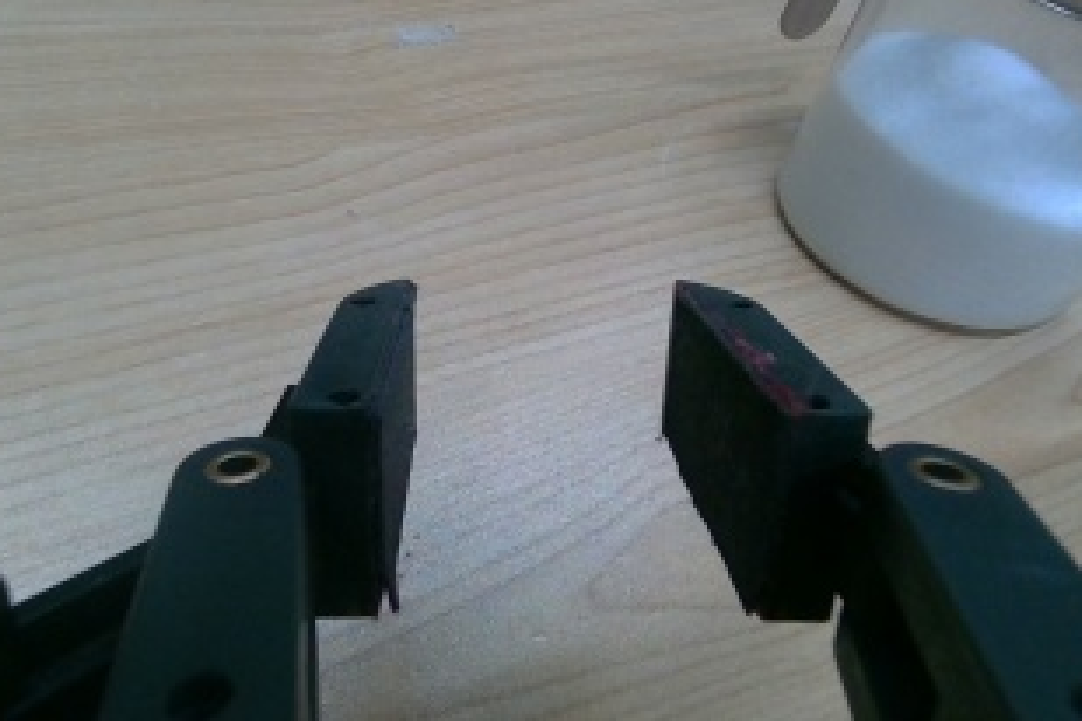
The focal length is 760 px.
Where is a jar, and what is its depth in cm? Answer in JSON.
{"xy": [1003, 141], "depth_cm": 15.7}
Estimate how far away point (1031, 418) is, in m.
0.167
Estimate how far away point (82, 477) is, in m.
0.132
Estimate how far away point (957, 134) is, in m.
0.160
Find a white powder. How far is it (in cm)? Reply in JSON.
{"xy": [957, 190], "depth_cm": 16.3}
